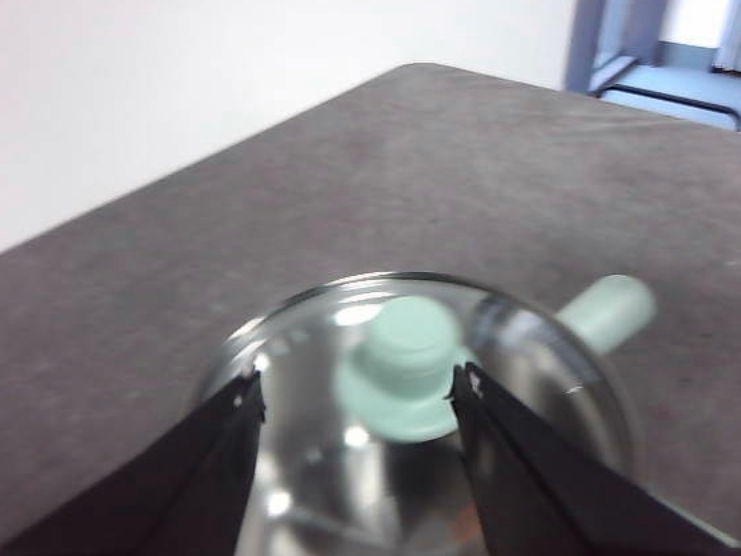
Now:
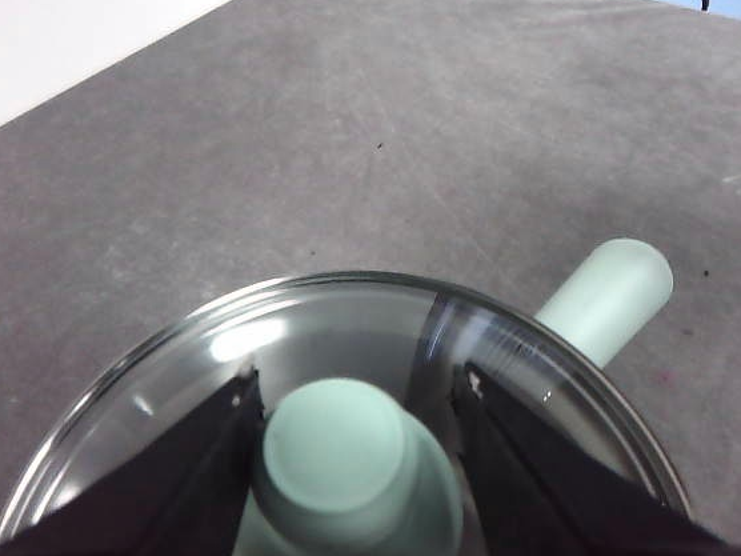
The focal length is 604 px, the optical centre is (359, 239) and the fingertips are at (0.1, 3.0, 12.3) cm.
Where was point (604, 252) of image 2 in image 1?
[600, 283]
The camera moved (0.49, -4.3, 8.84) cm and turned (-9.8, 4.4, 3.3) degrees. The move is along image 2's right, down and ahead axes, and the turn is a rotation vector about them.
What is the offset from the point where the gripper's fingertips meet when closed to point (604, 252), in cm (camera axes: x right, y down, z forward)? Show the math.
Match in image 1: (600, 283)
Lens distortion: small
Corrected for the turn = (600, 283) rotated by (9.8, -4.4, -3.3) degrees = (548, 167)
Shift in y = 167 − 252 = -85 px
Pixels from centre = 167 − 239 = -72 px
Depth = (focal length × move down − pixels from centre × move ahead) ÷ shift = (604 × (-4.3) − (-72) × 8.84) ÷ (-85) = (-2597.2 − (-636.48)) ÷ (-85) = -1960.72 ÷ (-85) = 23.1 cm
Right of the camera = (x − centre x) × depth ÷ focal length = (604 − 359) × 23.1 ÷ 604 = 9.4 cm
Down from the camera = (y − centre y) × depth ÷ focal length = (252 − 239) × 23.1 ÷ 604 = 0.5 cm
Offset = (right, down, depth) − fingertips = (9.4, 0.5, 23.1) − (0.1, 3.0, 12.3) = (9.3, -2.5, 10.8) cm
If I closed now, would that point be between the fingertips? no
